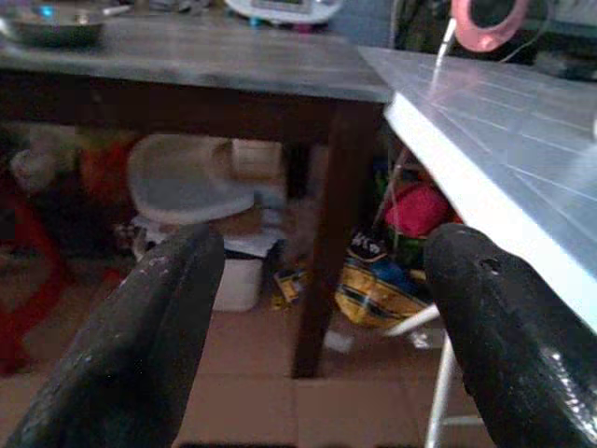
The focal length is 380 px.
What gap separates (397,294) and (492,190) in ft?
2.205

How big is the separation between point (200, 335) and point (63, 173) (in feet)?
3.525

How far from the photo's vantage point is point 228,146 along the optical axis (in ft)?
3.585

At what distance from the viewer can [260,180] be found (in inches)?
40.18

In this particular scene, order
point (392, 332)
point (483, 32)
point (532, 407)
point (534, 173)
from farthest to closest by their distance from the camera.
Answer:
1. point (392, 332)
2. point (483, 32)
3. point (534, 173)
4. point (532, 407)

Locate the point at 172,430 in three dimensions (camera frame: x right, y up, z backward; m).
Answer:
(-0.023, -0.037, -0.067)

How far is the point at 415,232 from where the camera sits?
0.955 meters

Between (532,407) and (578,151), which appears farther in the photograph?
(578,151)

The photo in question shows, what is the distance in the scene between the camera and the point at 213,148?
3.510ft

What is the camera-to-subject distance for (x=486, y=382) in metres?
0.070

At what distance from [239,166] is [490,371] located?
98.7 centimetres

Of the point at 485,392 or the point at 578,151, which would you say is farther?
the point at 578,151

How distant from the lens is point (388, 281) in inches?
36.40

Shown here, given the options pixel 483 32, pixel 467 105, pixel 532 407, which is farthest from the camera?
pixel 483 32

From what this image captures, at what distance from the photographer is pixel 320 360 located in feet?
3.003

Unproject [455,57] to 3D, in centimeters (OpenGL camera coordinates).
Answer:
(29.9, 32.1, -73.3)

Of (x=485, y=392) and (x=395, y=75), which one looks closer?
(x=485, y=392)

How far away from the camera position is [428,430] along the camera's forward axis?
80.8 cm

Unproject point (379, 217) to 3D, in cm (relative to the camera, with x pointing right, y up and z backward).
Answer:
(20.5, 1.6, -100.6)

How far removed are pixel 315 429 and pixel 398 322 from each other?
31.3 centimetres

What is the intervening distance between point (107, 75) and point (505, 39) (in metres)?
0.702

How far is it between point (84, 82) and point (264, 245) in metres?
0.525

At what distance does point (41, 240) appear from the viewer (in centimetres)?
85.3
